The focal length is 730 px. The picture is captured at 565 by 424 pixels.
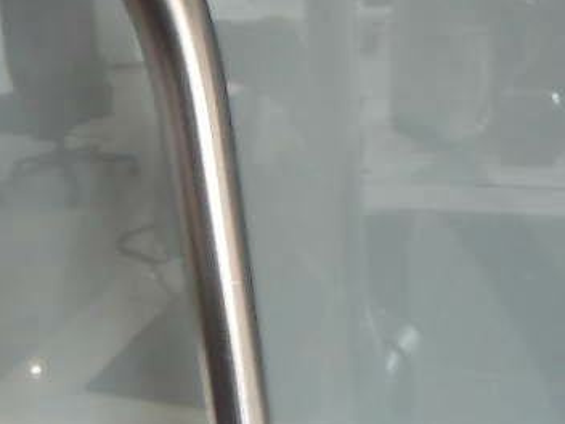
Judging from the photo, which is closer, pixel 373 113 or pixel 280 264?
pixel 373 113

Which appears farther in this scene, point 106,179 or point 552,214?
point 106,179

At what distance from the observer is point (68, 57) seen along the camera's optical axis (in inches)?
13.02

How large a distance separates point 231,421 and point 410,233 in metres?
0.105

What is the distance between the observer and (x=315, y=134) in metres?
0.302

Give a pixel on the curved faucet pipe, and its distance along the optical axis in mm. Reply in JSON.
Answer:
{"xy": [191, 164], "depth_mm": 237}

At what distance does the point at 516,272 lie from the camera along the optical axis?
0.296 meters

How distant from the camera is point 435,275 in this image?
309 millimetres

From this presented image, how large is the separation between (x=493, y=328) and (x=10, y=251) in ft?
0.829

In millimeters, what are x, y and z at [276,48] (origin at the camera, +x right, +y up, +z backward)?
(-2, 65, -293)

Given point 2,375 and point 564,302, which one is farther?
point 2,375

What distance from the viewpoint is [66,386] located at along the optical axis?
16.63 inches

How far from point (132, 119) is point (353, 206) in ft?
0.355

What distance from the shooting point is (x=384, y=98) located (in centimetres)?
28.6

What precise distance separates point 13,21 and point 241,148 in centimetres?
12.0

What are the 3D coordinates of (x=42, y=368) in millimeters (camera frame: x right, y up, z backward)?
(-140, -91, -423)

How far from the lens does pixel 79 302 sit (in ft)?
1.285

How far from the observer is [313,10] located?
282 mm
